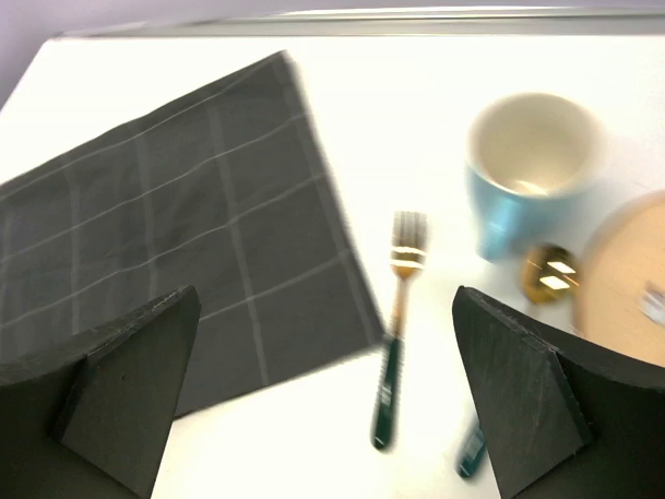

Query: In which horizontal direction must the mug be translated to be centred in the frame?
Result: left
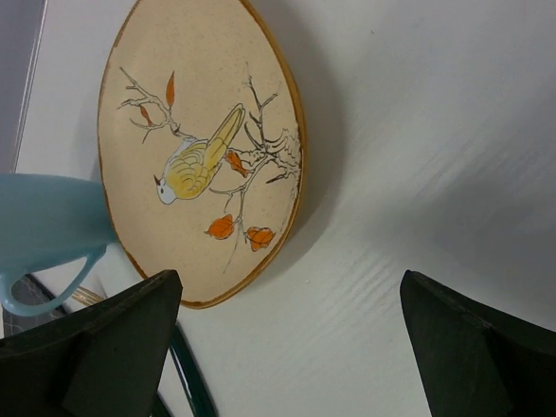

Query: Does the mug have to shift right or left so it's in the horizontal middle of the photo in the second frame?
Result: right
